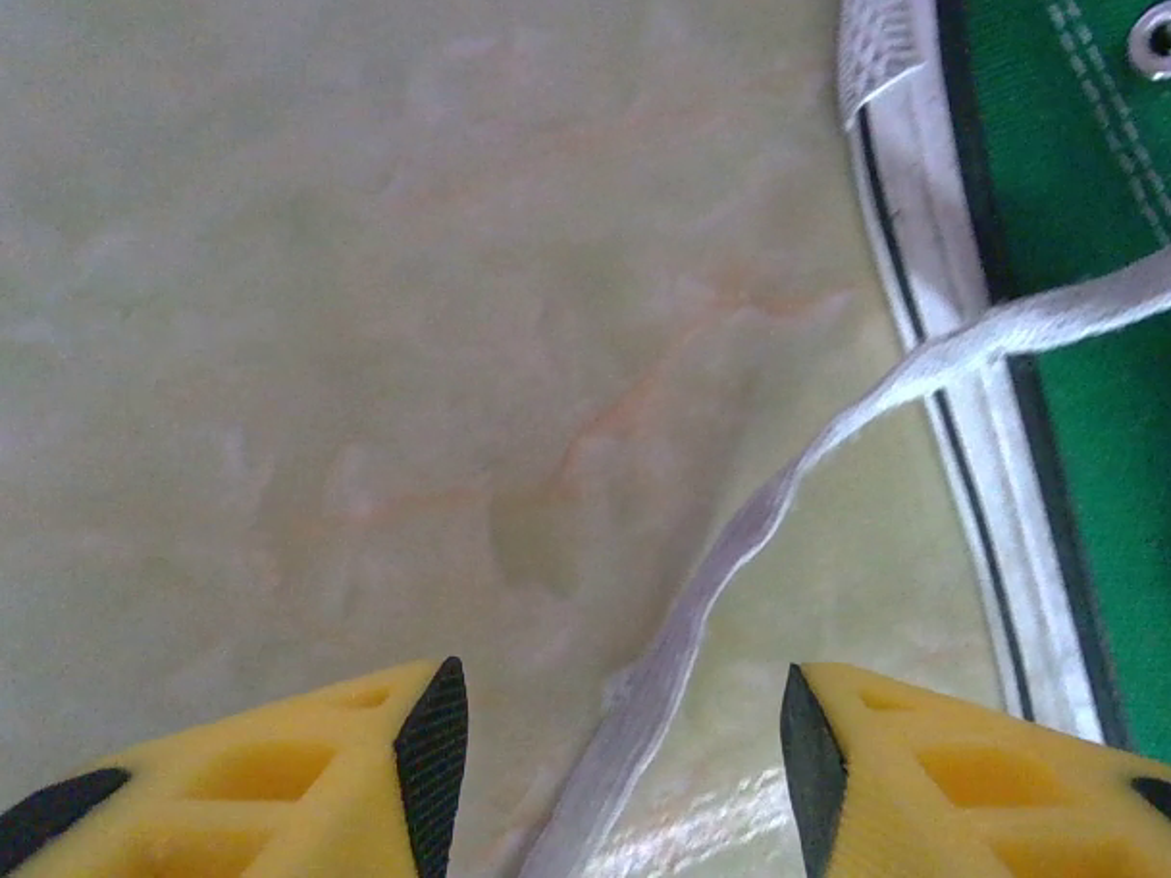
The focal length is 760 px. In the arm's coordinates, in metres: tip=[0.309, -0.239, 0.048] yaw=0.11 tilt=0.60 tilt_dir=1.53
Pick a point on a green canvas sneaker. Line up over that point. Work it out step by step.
Green canvas sneaker: at (1037, 112)
Spot straight below the gripper: (605, 607)
Offset right in the picture ≈ 0.060 m
Offset up in the picture ≈ 0.076 m
Picture right, in the arm's axes = (cos(yaw), sin(yaw)) = (cos(0.11), sin(0.11)) = (0.994, 0.110)
Picture up, in the arm's axes = (-sin(yaw), cos(yaw)) = (-0.110, 0.994)
Move = offset right × picture right + offset up × picture up = 0.060 × (0.994, 0.110) + 0.076 × (-0.110, 0.994) = (0.051, 0.082) m
Goal = tip + move = (0.309, -0.239) + (0.051, 0.082) = (0.360, -0.157) m
Length of the move = √(0.051² + 0.082²) = 0.097 m
Lined up before the move (within 0.02 m)? 0.097 ≥ 0.02, so no
